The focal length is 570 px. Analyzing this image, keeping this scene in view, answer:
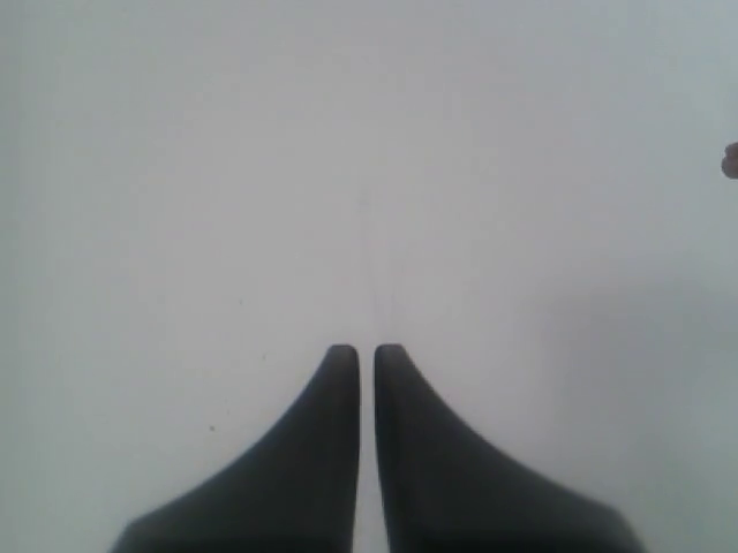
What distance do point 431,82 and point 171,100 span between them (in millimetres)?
141

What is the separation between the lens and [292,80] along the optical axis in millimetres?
311

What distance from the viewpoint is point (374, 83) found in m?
0.308

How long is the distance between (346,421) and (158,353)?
209 mm

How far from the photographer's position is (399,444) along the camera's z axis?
0.074 meters

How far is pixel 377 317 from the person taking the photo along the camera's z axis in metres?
0.279

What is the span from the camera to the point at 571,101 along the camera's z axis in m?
0.304

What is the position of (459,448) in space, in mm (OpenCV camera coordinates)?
(12, 26, 74)

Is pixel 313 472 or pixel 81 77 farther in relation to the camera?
pixel 81 77

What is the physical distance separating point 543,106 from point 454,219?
0.079 m

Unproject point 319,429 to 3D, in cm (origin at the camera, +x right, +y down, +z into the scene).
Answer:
(-0.7, 2.5, 8.1)

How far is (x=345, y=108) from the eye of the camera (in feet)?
1.004

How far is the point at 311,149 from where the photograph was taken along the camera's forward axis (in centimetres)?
30.3

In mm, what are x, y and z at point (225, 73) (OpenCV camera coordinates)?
(-78, -98, 313)

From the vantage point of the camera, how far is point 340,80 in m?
0.310

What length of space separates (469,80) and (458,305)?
12.3 cm

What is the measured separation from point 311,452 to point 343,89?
261 millimetres

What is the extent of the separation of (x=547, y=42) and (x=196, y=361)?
250 mm

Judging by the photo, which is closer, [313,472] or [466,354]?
[313,472]

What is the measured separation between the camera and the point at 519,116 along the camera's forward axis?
11.88 inches

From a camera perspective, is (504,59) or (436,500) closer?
(436,500)
